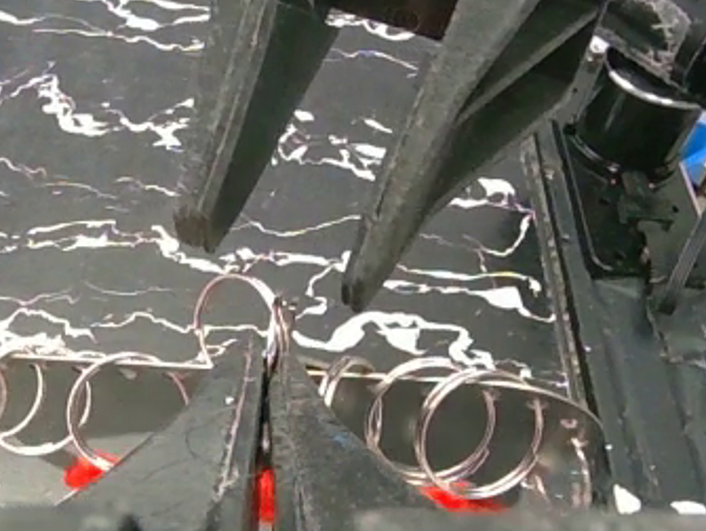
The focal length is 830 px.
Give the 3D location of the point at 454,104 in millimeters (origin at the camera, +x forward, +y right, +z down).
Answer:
(143, 17, -27)

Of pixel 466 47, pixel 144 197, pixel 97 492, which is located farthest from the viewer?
pixel 144 197

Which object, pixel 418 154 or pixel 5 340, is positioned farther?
pixel 5 340

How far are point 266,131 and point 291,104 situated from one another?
0.047 ft

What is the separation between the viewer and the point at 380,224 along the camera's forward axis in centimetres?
14.7

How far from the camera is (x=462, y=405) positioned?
1.233ft

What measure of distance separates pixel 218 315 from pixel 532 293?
0.531ft

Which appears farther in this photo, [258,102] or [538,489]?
[538,489]

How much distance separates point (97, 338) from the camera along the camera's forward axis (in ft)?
1.24

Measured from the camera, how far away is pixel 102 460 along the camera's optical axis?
13.30 inches

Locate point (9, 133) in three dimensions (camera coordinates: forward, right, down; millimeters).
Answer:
(455, -196, -75)

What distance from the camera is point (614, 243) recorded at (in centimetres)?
45.8

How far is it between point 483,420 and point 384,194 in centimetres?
25.1

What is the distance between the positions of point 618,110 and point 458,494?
0.23 meters

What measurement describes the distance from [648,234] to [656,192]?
4.0cm

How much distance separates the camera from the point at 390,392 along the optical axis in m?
0.37

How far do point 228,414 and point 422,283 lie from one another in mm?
324

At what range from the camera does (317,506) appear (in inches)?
3.10

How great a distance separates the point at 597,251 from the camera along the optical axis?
0.45 metres

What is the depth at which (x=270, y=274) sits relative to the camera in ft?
1.37

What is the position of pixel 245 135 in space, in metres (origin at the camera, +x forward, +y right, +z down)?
(0.153, -0.020, -0.024)

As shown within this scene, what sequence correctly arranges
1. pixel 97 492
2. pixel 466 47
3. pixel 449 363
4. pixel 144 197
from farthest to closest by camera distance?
pixel 144 197
pixel 449 363
pixel 466 47
pixel 97 492
